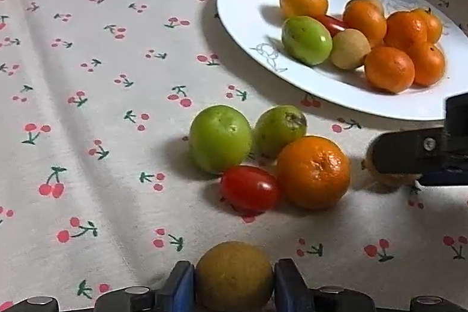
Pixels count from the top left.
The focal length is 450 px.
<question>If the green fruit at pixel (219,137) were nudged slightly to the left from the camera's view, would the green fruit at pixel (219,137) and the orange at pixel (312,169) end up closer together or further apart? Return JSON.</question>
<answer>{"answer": "further apart"}</answer>
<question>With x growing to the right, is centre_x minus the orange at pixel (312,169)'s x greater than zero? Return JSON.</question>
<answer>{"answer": "no"}</answer>
